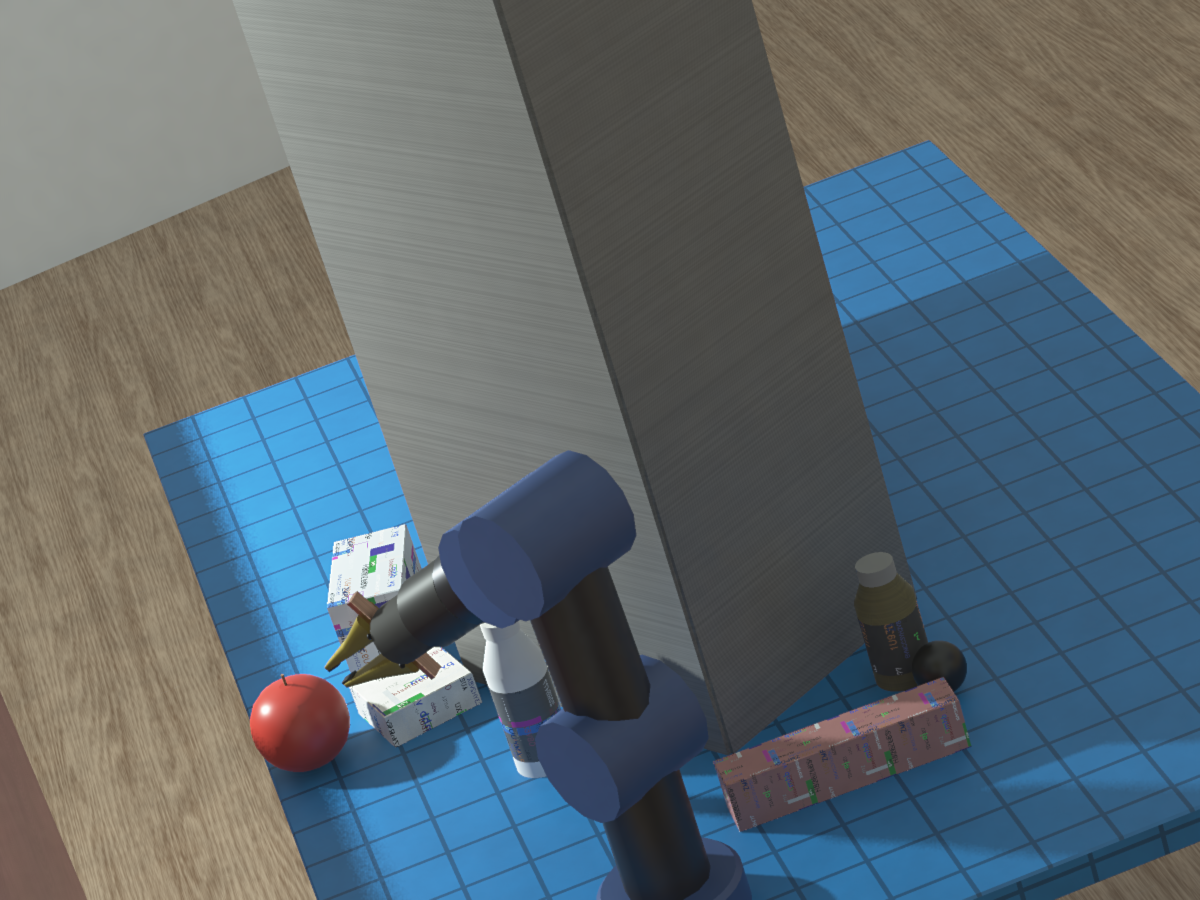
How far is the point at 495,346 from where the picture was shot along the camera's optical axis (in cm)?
278.0

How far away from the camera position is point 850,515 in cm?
290.5

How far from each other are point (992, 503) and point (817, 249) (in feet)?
1.175

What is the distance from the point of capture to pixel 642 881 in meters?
2.631

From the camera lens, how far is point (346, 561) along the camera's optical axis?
313.3 cm

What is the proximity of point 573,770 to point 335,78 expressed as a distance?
558 millimetres

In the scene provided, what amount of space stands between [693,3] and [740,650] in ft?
1.662

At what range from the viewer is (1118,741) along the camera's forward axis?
8.930 ft

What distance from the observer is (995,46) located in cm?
600.5

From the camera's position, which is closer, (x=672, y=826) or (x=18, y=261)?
(x=672, y=826)

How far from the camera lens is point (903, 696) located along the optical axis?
109.23 inches

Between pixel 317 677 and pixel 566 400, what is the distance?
39.2cm

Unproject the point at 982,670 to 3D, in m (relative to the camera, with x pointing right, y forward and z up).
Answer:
(0.299, 2.858, -0.172)

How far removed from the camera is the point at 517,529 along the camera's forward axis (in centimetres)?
248.5

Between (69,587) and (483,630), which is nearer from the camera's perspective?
(483,630)

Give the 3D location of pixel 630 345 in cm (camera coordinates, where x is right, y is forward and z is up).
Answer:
(2.3, 270.3, 7.7)

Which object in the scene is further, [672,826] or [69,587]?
[69,587]
